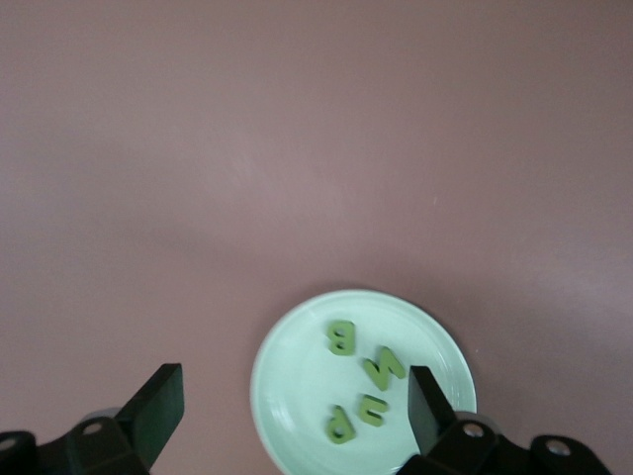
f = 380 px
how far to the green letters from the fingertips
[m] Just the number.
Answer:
0.203
